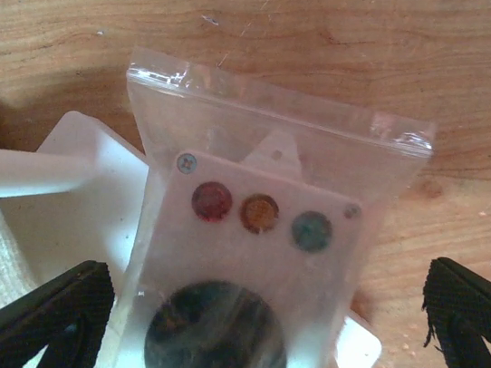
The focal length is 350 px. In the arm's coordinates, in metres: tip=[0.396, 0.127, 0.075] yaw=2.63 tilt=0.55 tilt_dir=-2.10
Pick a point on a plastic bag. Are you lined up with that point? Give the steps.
Plastic bag: pixel (273, 181)
Where the gripper would land: (268, 275)
Offset right in the picture ≈ 0.001 m
Offset up in the picture ≈ 0.026 m
Picture right, in the arm's axes = (cos(yaw), sin(yaw)) = (cos(2.63), sin(2.63)) = (-0.872, 0.490)
Picture up, in the arm's axes = (-sin(yaw), cos(yaw)) = (-0.490, -0.872)
Move = offset right × picture right + offset up × picture up = 0.001 × (-0.872, 0.490) + 0.026 × (-0.490, -0.872) = (-0.014, -0.022) m
Goal = tip + move = (0.396, 0.127) + (-0.014, -0.022) = (0.382, 0.105) m
Distance to move = √((-0.014)² + (-0.022)²) = 0.026 m
Lined up (within 0.02 m)? 0.026 ≥ 0.02, so no
